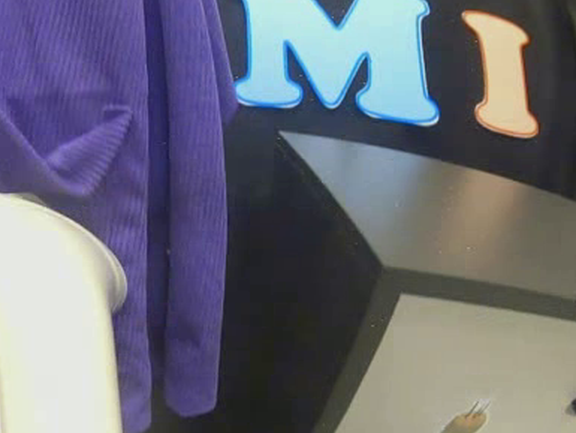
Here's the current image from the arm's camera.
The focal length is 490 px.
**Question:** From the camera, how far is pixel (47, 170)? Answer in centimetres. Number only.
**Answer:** 19.6

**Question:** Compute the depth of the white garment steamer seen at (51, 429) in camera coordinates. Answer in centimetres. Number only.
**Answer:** 9.0

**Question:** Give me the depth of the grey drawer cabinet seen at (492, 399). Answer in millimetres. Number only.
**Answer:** 295

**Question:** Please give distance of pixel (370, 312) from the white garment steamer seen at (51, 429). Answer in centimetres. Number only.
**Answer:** 19.0

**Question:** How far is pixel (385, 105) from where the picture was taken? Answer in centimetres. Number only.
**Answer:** 85.2

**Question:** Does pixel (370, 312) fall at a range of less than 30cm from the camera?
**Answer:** Yes.

